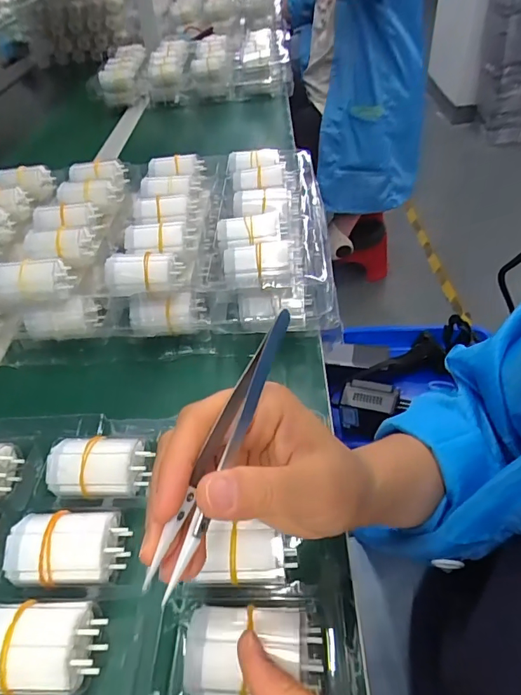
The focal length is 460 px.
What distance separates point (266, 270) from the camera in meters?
0.37

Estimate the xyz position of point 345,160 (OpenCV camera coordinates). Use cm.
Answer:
(24.7, -54.5, 133.4)

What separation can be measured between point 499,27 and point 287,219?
2.35 m

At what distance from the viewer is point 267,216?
0.41 metres

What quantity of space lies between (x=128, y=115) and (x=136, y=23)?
452 mm

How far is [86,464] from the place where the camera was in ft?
0.96

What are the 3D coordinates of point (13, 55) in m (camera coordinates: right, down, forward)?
(-1.014, -1.196, 1.876)

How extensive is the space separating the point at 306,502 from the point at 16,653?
16.2cm

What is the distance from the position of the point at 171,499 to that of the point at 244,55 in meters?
0.97

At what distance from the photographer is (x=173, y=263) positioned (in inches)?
15.09

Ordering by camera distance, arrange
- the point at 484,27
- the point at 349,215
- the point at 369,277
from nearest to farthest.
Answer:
the point at 349,215, the point at 369,277, the point at 484,27

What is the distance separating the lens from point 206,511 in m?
0.17

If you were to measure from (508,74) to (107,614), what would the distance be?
2.92 metres

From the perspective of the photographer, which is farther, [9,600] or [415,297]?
[415,297]

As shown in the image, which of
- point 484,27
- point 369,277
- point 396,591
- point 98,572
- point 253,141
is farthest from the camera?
point 484,27

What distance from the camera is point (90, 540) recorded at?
0.866 feet

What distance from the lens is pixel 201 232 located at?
0.46 meters

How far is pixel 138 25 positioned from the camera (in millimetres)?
1169

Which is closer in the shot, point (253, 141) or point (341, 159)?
point (253, 141)

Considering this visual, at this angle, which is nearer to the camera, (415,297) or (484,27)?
(415,297)

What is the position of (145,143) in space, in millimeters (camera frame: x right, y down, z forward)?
(-241, -429, 962)

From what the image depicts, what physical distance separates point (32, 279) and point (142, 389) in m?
0.13

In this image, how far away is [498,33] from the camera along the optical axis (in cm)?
208.7
